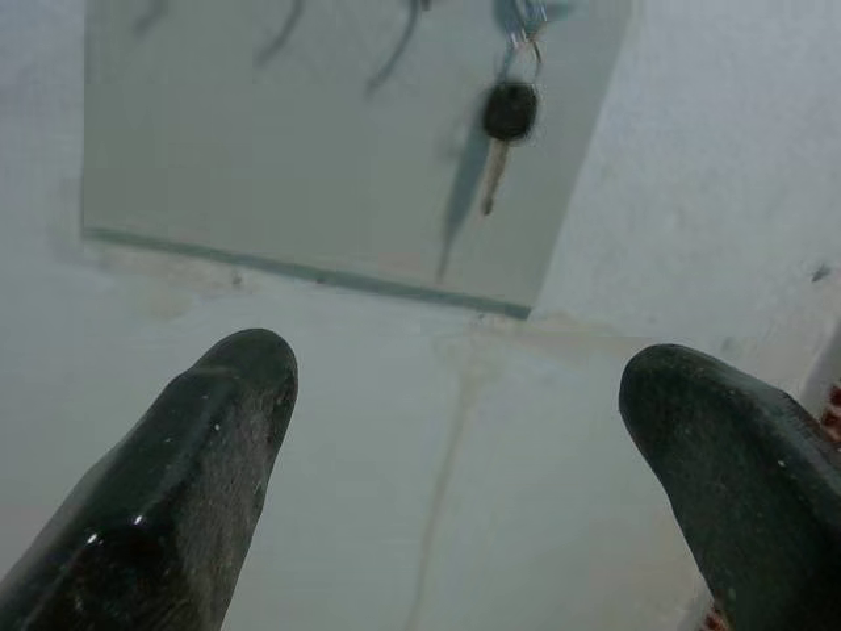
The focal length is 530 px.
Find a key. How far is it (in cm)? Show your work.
Location: (509, 115)
Endpoints: (484, 189), (520, 82)
Apparent size = √((520 − 484)² + (189 − 82)²) = 113 px
True size ≈ 6.6 cm
Distance from the camera = focal length × true size ÷ apparent size = 530 × 6.6 ÷ 113 = 31.0 cm
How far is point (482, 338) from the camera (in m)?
0.385
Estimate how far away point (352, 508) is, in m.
0.420
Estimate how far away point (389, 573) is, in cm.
45.2
